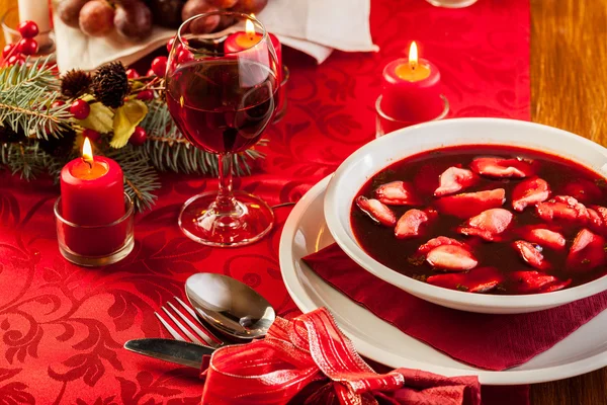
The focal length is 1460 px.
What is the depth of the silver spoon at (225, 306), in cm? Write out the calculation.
Opposite edges: (186, 280), (268, 329)
Physical size across the view ≈ 6.6 cm
Size in pixels = √((268 - 186)² + (329 - 280)²) = 96 px
Depth = focal length × physical size / size in pixels = 1460 × 6.6 / 96 = 100.4 cm
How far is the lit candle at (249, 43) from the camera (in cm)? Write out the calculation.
Opposite edges: (225, 38), (281, 59)
Physical size across the view ≈ 4.9 cm
Size in pixels = √((281 - 225)² + (59 - 38)²) = 60 px
Depth = focal length × physical size / size in pixels = 1460 × 4.9 / 60 = 119.2 cm
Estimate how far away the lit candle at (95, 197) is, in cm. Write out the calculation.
Opposite edges: (87, 137), (90, 256)
Physical size across the view ≈ 8.8 cm
Size in pixels = √((90 - 87)² + (256 - 137)²) = 119 px
Depth = focal length × physical size / size in pixels = 1460 × 8.8 / 119 = 108.0 cm
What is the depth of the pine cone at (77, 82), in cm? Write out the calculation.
Opposite edges: (60, 83), (91, 83)
Physical size across the view ≈ 2.5 cm
Size in pixels = 91 - 60 = 31 px
Depth = focal length × physical size / size in pixels = 1460 × 2.5 / 31 = 117.7 cm
